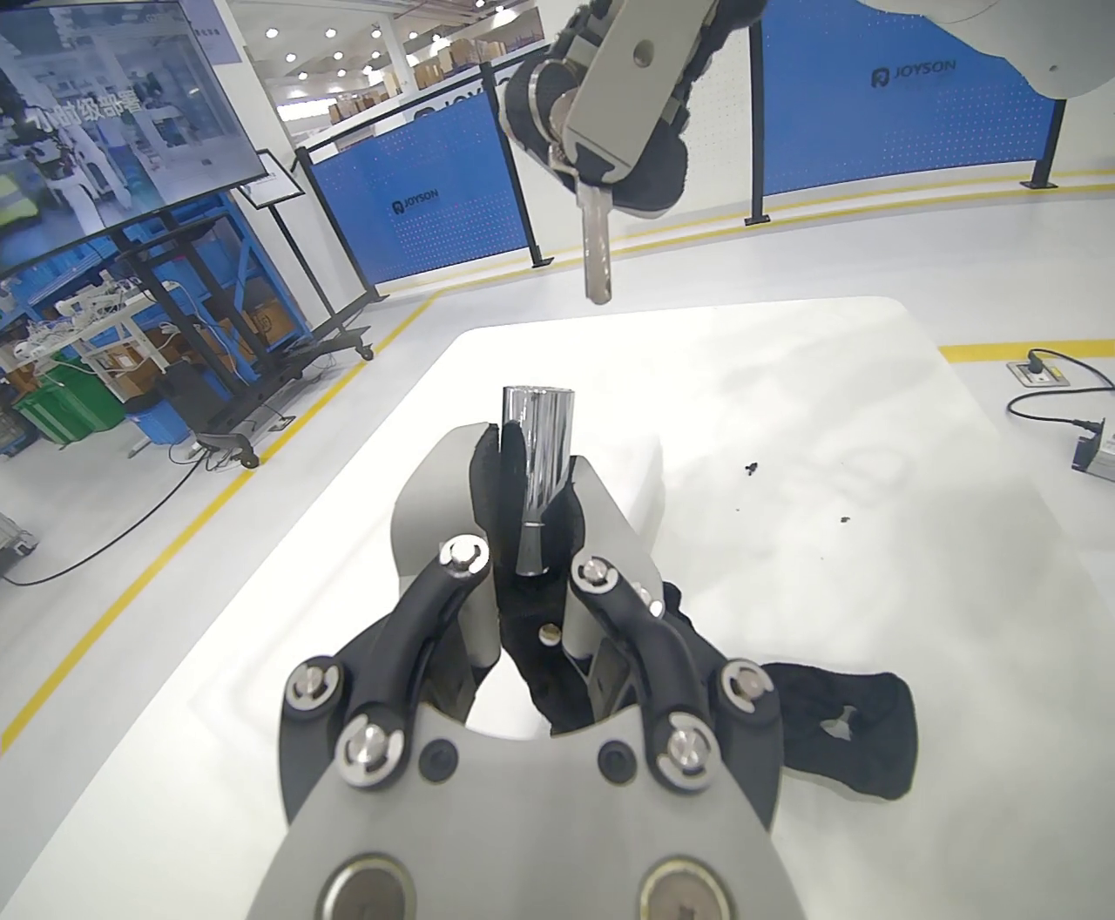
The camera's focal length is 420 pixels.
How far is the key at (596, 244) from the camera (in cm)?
11.1
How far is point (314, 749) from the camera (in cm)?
6.1
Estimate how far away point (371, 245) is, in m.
3.277
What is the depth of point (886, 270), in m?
1.689
